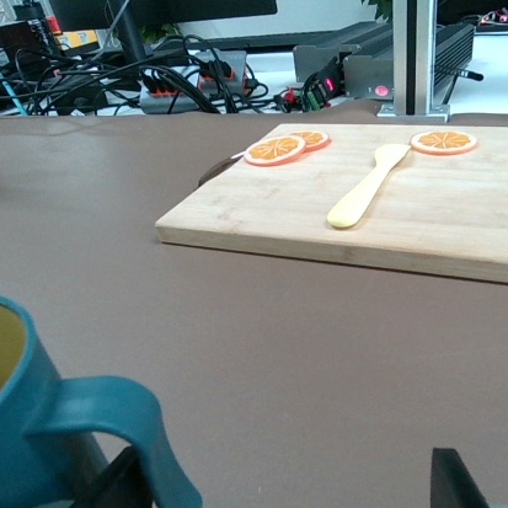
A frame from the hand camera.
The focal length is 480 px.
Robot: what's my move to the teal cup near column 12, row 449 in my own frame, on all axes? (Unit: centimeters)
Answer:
left by 6.1 cm, up by 3.1 cm and back by 5.2 cm
